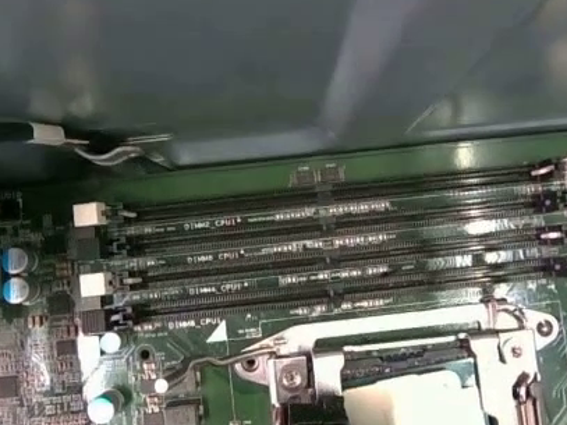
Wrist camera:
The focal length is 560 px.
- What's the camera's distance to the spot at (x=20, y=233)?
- 6.9 inches
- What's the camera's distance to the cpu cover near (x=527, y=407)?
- 6.6 inches
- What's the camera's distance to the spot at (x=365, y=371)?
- 6.6 inches
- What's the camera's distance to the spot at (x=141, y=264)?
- 6.7 inches
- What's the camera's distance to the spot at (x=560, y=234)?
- 6.7 inches
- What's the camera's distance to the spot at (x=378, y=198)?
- 6.9 inches
